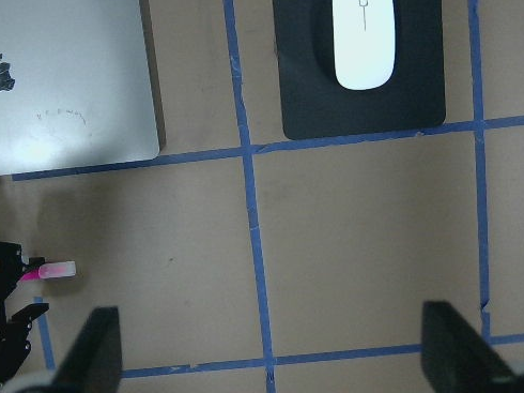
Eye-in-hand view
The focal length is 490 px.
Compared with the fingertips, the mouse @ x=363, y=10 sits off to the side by 11.2 cm to the right.
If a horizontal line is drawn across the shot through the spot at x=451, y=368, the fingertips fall above it.
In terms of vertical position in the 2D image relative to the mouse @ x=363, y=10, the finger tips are further down.
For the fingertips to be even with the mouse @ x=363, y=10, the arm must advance 32.3 cm.
